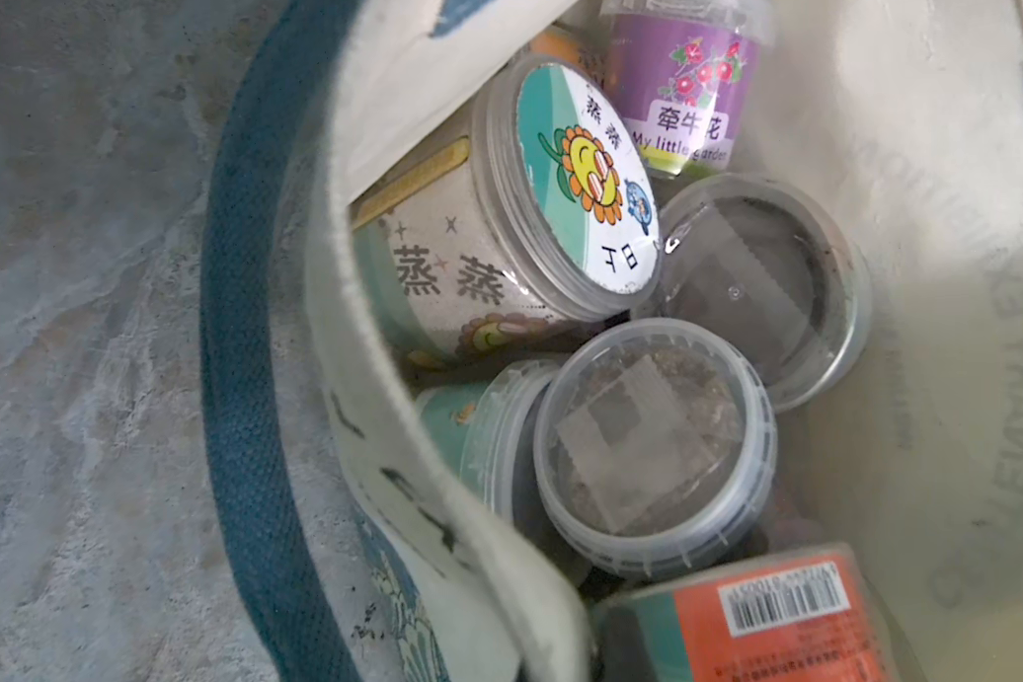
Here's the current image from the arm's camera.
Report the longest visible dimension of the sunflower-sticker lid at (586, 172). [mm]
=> 75 millimetres.
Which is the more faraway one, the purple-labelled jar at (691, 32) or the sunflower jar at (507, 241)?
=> The purple-labelled jar.
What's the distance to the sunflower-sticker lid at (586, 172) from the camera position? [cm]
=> 22.0 centimetres.
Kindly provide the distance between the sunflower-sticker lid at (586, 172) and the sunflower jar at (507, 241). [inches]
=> 1.4 inches.
